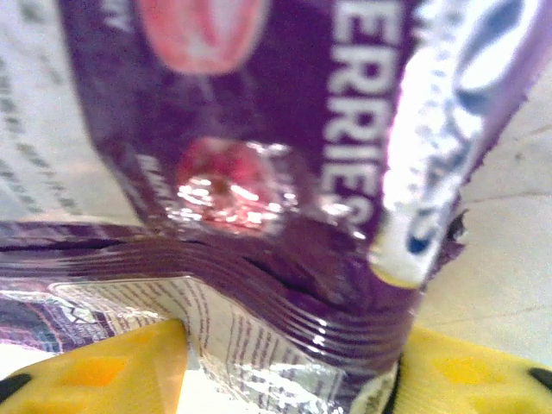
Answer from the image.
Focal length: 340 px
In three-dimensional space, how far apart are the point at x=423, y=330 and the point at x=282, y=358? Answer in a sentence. My estimate is 0.037 m.
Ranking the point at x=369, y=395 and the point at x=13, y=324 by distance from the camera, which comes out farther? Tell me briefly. The point at x=13, y=324, I'd say.
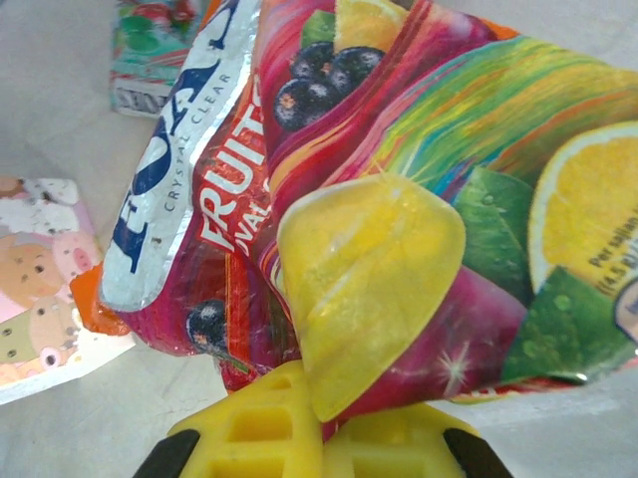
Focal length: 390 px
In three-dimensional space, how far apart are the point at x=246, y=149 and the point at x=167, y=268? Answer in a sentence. My estimate is 0.036 m.
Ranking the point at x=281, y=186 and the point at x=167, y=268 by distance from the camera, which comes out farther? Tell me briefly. The point at x=167, y=268, I'd say.
